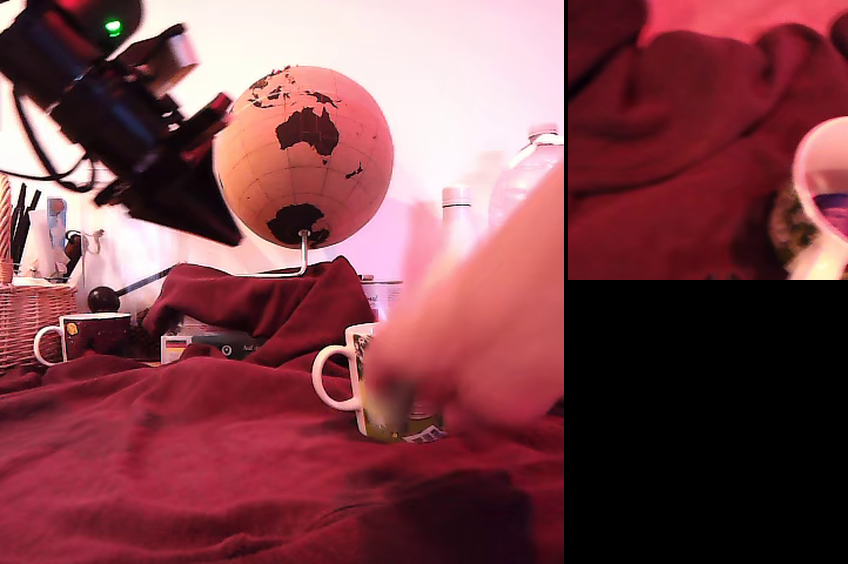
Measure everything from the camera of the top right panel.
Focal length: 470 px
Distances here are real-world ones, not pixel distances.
[request] Can you measure pixel (768,111) to pixel (718,102)?
[reply] 3.9 cm.
[request] Can you measure pixel (842,267) to pixel (596,264)?
[reply] 13.9 cm.
[request] Can you measure pixel (589,60) to pixel (736,167)?
[reply] 11.7 cm.
